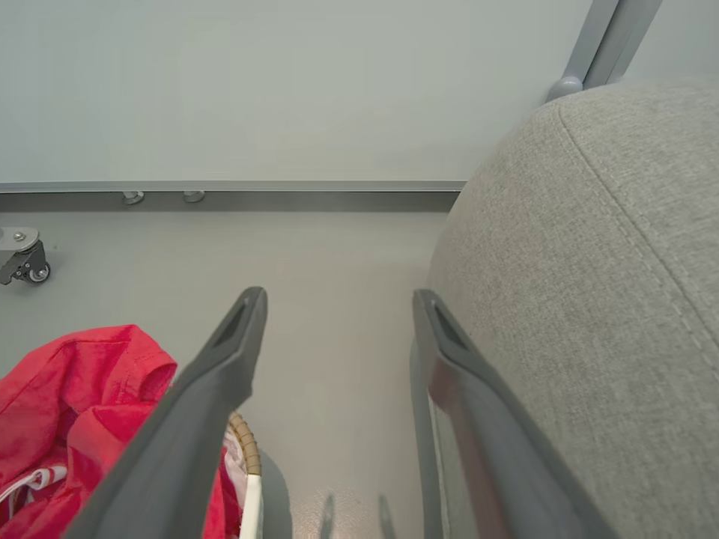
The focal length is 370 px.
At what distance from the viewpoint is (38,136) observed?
48.6 centimetres

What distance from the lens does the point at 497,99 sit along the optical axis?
49.0cm

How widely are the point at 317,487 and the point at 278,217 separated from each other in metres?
0.41

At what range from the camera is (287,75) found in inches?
17.81

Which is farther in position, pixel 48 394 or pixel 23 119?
pixel 23 119

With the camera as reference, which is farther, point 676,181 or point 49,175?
point 49,175

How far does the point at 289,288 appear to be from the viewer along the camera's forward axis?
1.722ft

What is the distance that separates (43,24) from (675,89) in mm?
601

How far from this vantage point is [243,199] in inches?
25.81

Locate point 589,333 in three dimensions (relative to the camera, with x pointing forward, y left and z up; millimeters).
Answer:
(152, -90, -25)

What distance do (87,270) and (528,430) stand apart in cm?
65.1

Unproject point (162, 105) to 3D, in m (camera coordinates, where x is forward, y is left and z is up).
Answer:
(0.468, 0.264, 0.222)

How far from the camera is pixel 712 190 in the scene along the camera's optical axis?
0.495 ft

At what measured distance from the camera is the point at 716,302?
0.13 metres

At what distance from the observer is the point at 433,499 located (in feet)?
1.20

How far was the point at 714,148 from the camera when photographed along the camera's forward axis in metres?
0.17

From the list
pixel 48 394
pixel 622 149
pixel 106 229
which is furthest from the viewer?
pixel 106 229

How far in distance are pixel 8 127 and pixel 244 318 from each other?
0.65m

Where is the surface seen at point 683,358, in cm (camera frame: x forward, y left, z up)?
(12.5, -10.5, -2.9)

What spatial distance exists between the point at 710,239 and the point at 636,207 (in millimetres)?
29

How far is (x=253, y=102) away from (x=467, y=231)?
14.29 inches

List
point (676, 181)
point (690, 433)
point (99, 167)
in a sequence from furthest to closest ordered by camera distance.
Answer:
point (99, 167), point (676, 181), point (690, 433)

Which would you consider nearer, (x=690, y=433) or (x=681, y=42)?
(x=690, y=433)
